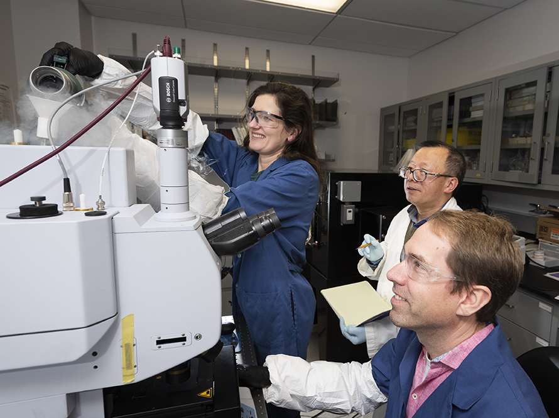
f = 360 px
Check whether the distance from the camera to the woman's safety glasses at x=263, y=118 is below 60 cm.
No
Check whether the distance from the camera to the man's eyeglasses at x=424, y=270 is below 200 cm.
Yes
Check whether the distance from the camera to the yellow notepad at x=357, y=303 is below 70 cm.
No
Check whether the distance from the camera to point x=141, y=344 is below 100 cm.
Yes
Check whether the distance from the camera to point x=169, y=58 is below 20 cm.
No
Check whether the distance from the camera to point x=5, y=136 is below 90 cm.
Yes
